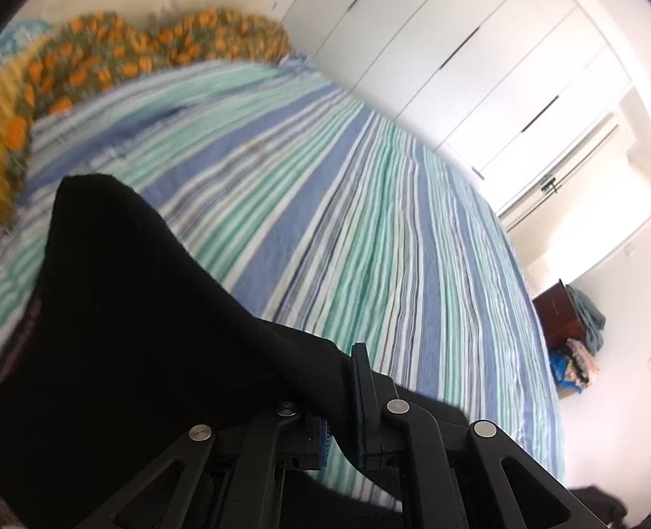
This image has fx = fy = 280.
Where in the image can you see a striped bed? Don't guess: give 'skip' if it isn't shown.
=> <365, 196>
